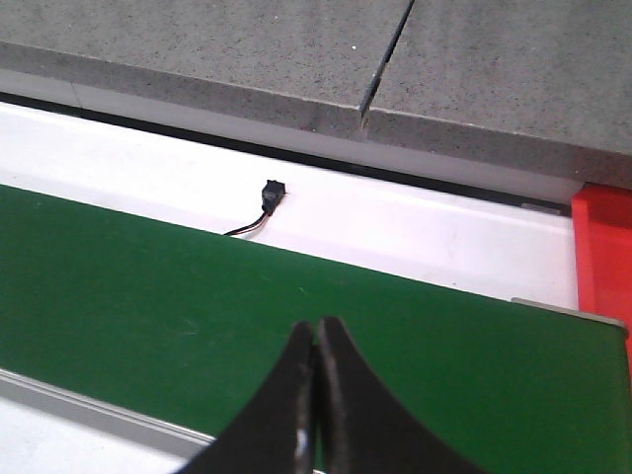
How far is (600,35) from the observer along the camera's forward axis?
571 millimetres

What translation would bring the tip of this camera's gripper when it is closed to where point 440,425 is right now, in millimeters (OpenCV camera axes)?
(75, 90, 183)

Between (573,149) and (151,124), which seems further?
(151,124)

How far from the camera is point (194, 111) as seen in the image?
1.854 ft

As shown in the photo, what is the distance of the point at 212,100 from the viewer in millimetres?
524

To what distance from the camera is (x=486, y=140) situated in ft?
1.50

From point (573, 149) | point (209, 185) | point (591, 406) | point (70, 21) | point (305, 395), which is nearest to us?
point (305, 395)

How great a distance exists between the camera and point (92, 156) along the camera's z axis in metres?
0.57

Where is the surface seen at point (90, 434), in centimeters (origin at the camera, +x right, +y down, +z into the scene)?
(-16.4, 15.5, 36.3)

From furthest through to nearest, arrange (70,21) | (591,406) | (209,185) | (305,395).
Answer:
1. (70,21)
2. (209,185)
3. (591,406)
4. (305,395)

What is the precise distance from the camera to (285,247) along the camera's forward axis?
478 millimetres

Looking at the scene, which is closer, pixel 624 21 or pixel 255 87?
pixel 255 87

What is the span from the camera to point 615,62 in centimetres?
53.0

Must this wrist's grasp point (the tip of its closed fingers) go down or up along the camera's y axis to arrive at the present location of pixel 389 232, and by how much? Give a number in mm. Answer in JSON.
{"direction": "up", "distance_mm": 25}

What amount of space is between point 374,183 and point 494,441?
1.007 ft

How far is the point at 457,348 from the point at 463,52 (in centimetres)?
35.5

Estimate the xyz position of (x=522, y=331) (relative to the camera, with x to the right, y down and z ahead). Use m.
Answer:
(0.146, 0.073, 0.340)

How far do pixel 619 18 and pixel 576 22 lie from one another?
0.06 meters

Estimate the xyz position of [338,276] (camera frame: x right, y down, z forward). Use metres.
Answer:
(0.019, 0.039, 0.370)

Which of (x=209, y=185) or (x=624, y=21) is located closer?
(x=209, y=185)

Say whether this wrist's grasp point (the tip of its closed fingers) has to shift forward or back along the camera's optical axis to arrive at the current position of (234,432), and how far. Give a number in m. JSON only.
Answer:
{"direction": "back", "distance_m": 0.047}

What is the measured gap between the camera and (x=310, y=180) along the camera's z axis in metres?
0.54

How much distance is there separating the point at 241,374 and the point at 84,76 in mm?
414

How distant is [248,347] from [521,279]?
0.875ft

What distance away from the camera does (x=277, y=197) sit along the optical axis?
0.51 meters

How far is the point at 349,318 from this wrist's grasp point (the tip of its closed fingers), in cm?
23.4

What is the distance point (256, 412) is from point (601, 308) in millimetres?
440
